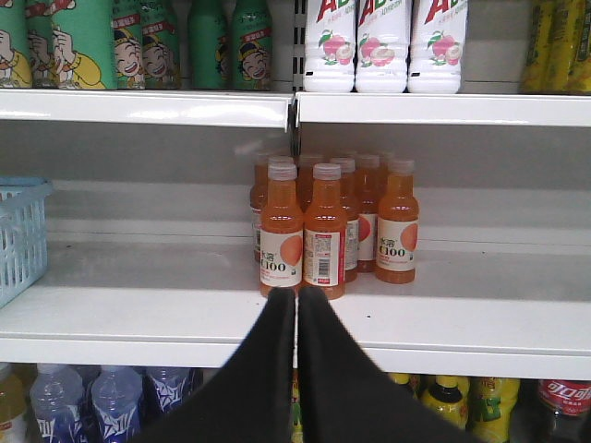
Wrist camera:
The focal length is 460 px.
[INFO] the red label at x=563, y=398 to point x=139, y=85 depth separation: 10.8 cm
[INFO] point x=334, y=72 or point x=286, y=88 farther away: Point x=286, y=88
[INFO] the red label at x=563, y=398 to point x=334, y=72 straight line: 61.6 cm
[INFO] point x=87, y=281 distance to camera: 72.0 cm
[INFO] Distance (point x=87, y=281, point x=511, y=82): 77.6 cm
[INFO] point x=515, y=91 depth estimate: 79.4 cm
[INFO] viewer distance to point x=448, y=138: 83.0 cm
